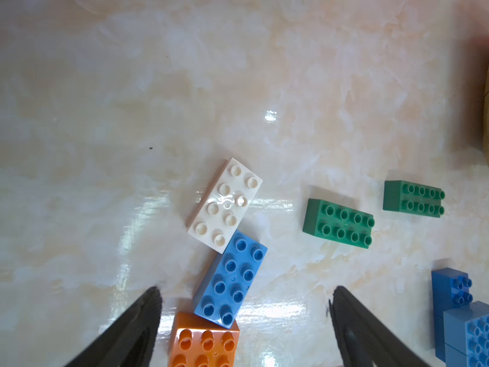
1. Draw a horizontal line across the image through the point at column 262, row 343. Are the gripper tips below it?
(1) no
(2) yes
1
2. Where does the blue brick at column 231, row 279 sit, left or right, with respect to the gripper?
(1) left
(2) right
1
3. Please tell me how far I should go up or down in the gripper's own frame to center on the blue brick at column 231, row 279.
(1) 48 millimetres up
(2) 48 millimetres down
2
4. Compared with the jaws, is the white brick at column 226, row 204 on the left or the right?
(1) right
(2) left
2
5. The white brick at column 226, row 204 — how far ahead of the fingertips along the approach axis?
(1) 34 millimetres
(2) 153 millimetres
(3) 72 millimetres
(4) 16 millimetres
3
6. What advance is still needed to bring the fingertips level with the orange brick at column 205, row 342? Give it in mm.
20 millimetres
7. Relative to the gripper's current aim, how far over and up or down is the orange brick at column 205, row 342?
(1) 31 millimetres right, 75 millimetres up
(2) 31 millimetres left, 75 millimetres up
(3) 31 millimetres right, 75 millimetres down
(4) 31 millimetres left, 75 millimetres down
4
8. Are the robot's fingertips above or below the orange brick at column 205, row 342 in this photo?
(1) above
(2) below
1
